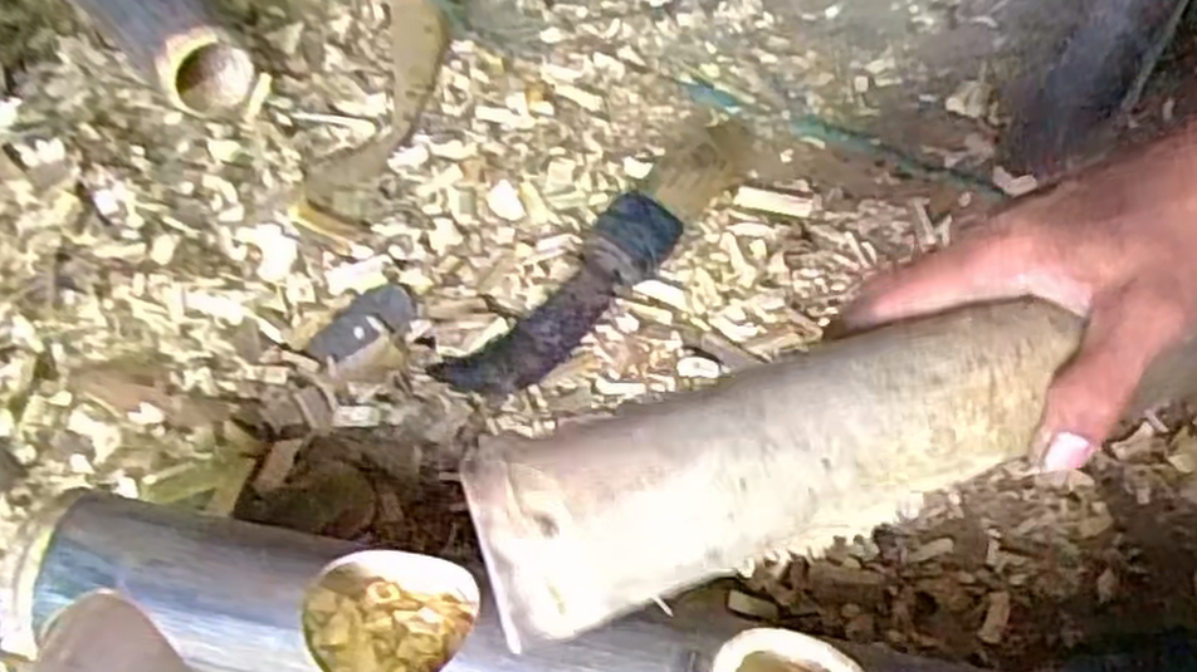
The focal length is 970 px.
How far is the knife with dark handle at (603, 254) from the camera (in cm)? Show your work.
Endpoints: (464, 393), (748, 133)
True size ≈ 25.5 cm
Apparent size = √((748 - 464)² + (393 - 133)²) = 385 px
Distance = focal length × true size / apparent size = 970 × 25.5 / 385 = 64.2 cm
